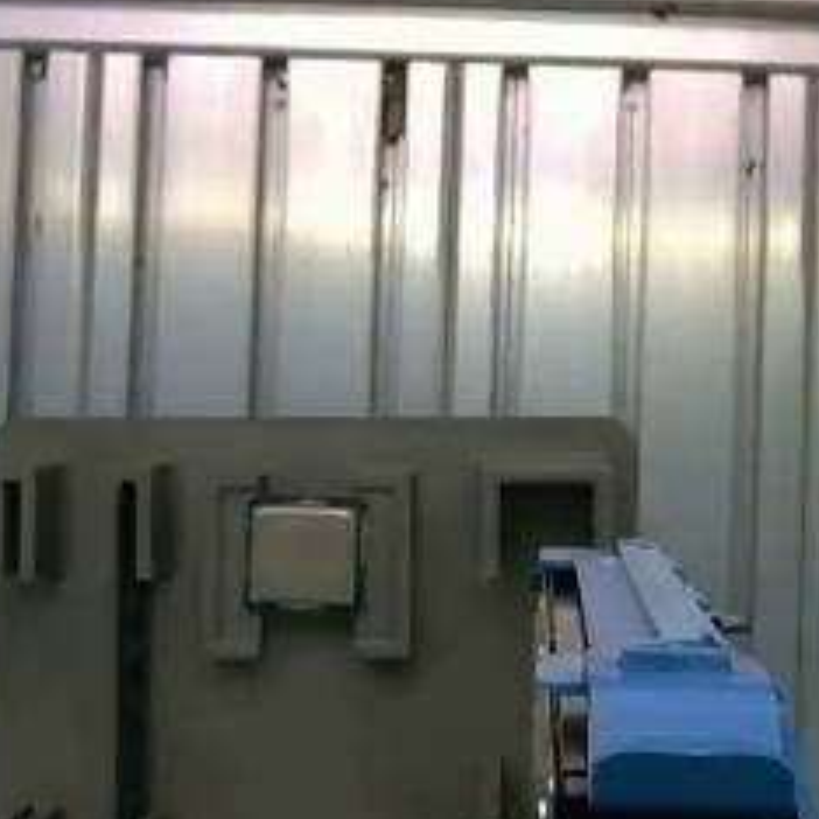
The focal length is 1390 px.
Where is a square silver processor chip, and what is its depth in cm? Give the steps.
Location: (302, 561)
Endpoints: (250, 556), (358, 556)
Apparent span = 358 − 250 = 108 px
Physical span ≈ 3.4 cm
Distance from the camera = focal length × physical span / apparent span = 1390 × 3.4 / 108 = 43.8 cm
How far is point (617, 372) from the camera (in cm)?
45.8
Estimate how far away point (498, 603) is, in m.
0.447
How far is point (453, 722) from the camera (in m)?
0.445
